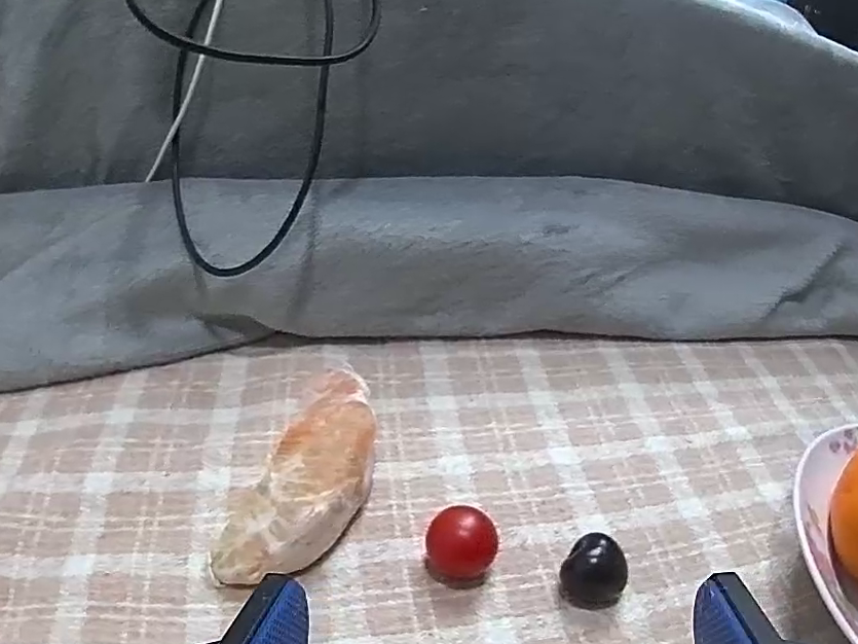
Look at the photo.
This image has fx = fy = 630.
- From the viewpoint of someone standing in front of the camera but facing toward the lens, on which side, right or left, does the dark plum sit relative to the red tomato @ [461, 541]?
1: left
2: right
- 1: left
- From this camera angle, which side of the dark plum should you search to find the red tomato @ [461, 541]: left or right?
1: right
2: left
- 2: left
